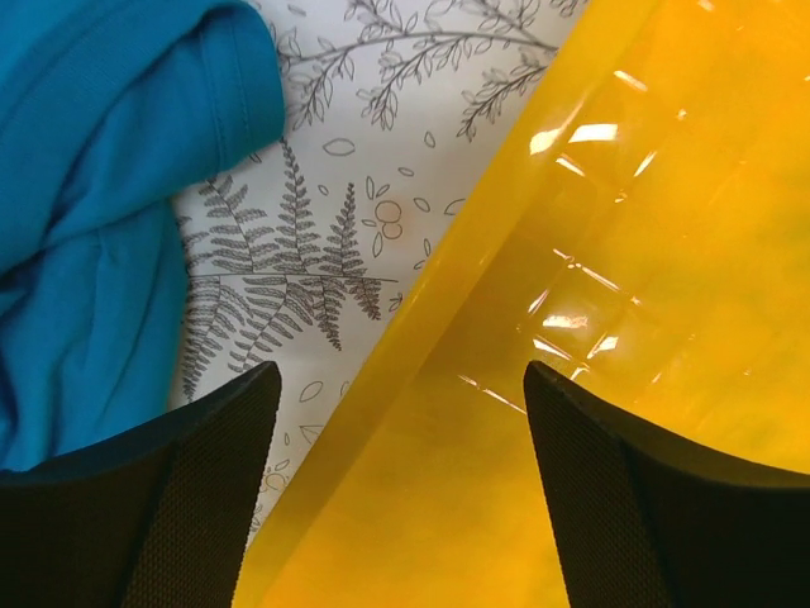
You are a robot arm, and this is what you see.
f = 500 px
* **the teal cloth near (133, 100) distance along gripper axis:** 5.2 centimeters
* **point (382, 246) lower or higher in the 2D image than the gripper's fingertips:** Higher
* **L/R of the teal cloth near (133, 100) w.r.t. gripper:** Left
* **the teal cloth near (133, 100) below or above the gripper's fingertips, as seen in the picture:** Above
